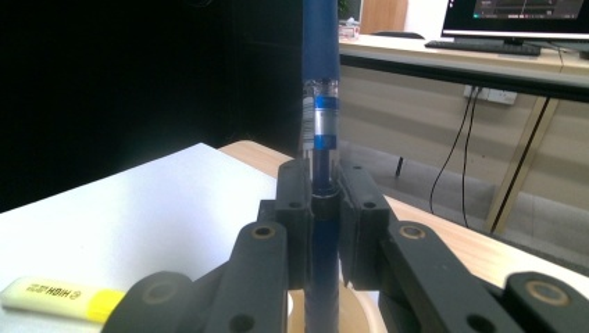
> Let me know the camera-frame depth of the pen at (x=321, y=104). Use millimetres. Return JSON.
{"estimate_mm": 78}
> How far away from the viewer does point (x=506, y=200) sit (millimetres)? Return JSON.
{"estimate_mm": 1258}
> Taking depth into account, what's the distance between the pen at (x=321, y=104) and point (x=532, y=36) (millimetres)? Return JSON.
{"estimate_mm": 1618}
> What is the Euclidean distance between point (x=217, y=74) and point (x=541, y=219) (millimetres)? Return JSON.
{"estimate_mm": 1617}
